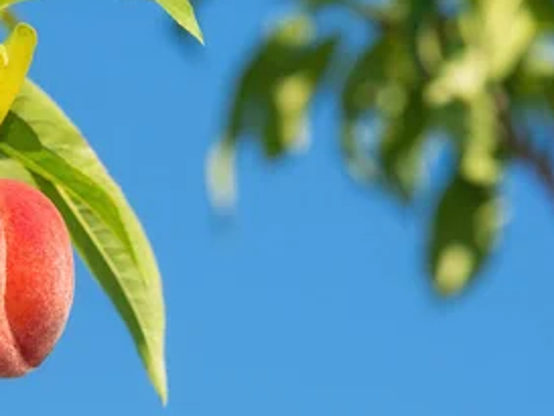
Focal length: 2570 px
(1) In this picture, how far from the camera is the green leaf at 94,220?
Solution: About 94.1 cm
